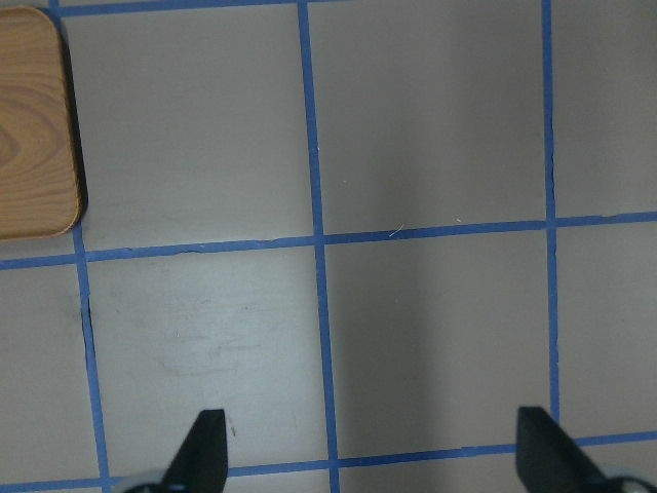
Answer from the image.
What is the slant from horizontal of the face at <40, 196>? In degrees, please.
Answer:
Approximately 2 degrees.
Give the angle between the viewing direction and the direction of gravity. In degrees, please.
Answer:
Approximately 5 degrees.
